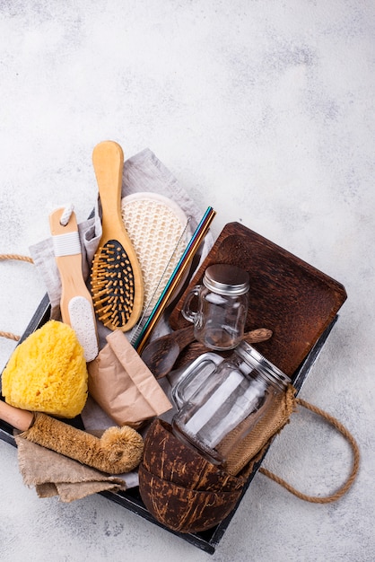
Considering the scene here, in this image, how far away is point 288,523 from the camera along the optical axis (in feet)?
2.92

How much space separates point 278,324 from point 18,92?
532 millimetres

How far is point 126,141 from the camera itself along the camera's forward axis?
36.8 inches

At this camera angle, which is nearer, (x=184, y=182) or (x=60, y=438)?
(x=60, y=438)

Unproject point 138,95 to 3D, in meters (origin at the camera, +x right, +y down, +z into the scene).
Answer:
(-0.08, -0.29, 0.94)

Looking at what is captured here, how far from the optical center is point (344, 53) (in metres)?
0.95

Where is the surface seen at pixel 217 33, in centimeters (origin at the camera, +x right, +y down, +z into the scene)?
(5, -39, 95)

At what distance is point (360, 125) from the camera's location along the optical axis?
0.94 m

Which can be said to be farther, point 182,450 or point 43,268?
point 43,268

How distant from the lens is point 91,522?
86 cm

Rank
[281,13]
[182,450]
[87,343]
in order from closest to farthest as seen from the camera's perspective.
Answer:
[182,450], [87,343], [281,13]

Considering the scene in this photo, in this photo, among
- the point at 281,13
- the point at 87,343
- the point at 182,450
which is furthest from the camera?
the point at 281,13

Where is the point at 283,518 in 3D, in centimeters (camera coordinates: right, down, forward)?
(14, 35, 89)

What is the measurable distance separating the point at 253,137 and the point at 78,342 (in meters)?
0.42

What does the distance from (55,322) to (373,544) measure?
571 mm

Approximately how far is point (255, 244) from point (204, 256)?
3.2 inches

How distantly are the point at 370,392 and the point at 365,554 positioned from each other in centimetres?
24

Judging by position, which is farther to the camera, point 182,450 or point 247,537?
point 247,537

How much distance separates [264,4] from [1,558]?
92 cm

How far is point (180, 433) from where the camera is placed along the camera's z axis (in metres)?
0.75

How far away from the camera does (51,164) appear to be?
92 cm

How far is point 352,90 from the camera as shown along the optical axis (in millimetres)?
950

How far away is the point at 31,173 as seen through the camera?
922mm
